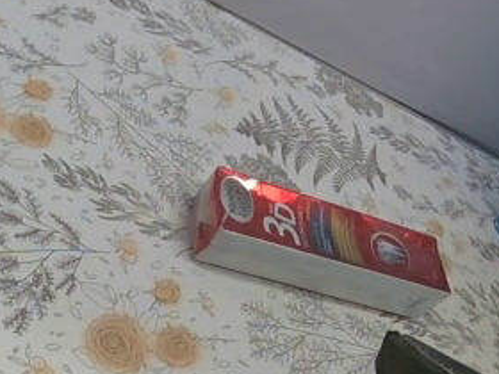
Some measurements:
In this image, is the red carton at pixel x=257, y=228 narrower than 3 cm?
No.
